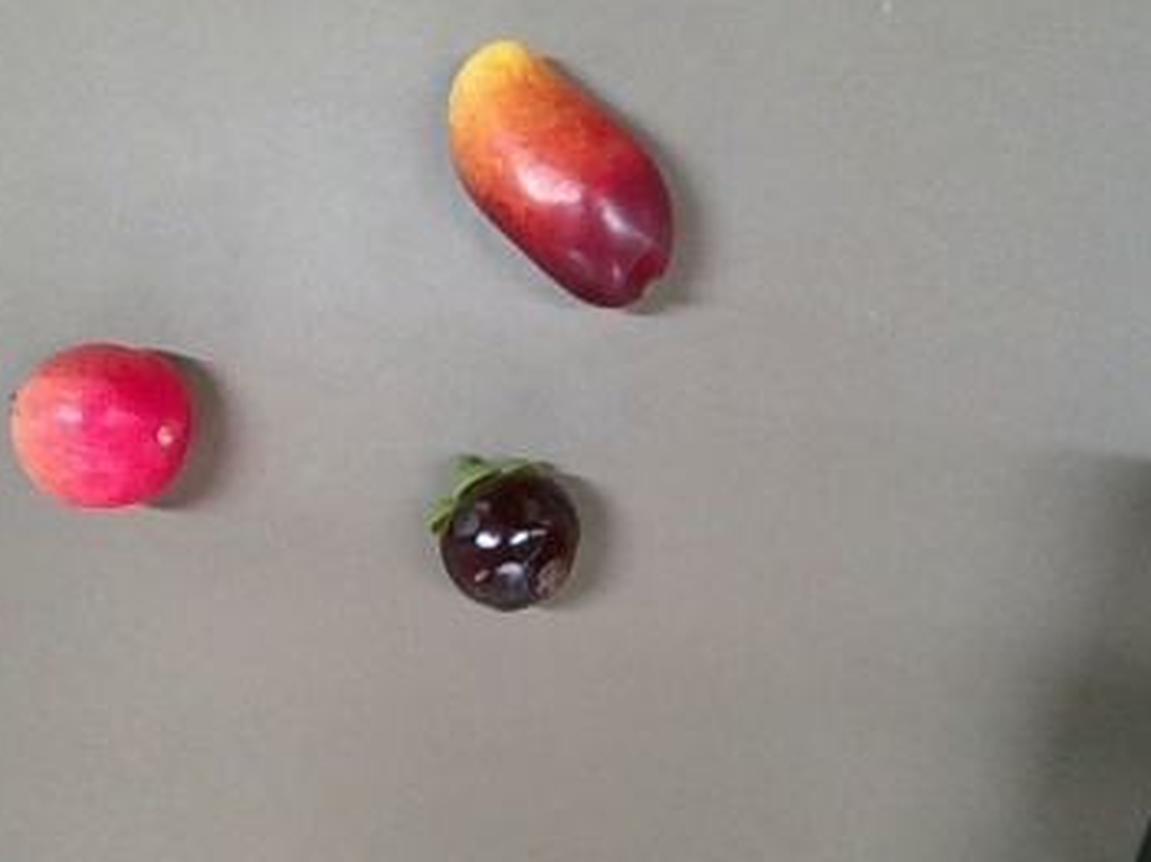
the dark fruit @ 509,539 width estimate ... 56 millimeters.
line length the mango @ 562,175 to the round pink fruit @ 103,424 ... 228 millimeters.
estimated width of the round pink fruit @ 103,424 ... 82 millimeters.
